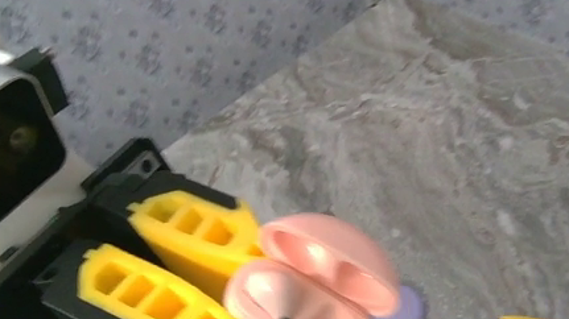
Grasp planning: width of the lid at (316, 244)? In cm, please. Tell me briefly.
Width-wise, the lid at (316, 244) comes in at 2.1cm.
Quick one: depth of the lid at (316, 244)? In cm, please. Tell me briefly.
The lid at (316, 244) has a depth from the camera of 15.6cm.
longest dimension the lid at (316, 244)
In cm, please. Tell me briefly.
A ruler laid along the lid at (316, 244) would read about 4.2cm.
